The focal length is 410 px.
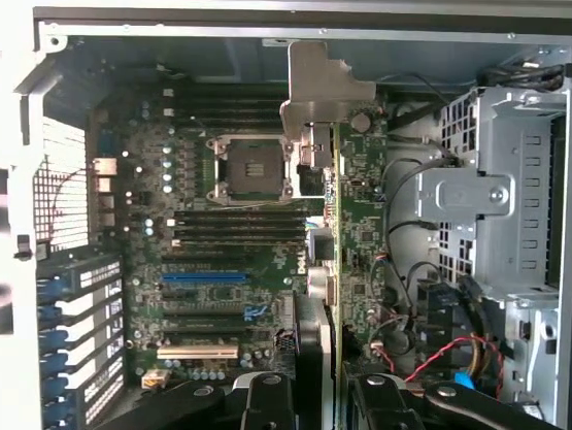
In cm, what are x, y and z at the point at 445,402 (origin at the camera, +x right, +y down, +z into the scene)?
(3.8, 4.4, 9.2)

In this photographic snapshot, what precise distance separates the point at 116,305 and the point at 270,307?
0.160 m

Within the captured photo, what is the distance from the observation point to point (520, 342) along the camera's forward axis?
356mm

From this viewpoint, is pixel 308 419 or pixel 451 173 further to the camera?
pixel 451 173

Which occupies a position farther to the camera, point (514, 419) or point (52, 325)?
point (52, 325)

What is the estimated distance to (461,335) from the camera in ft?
1.202

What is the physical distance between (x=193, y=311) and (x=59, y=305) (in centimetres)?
14.2

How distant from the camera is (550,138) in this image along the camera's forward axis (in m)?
0.360

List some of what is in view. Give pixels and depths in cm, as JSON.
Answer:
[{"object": "gpu", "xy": [359, 234], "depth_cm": 44.1}]

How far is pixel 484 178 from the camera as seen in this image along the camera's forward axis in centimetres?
36.0

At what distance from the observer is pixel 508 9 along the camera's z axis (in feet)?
1.175

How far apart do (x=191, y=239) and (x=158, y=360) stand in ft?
0.458

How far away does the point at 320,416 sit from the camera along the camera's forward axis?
4.96 inches

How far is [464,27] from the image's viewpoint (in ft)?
0.951

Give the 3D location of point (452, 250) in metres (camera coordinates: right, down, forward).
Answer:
(0.172, 0.036, 0.411)

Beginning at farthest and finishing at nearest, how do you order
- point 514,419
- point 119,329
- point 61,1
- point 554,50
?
point 119,329
point 554,50
point 61,1
point 514,419

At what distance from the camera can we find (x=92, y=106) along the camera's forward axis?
0.385 metres

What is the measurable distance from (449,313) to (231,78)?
0.318 metres
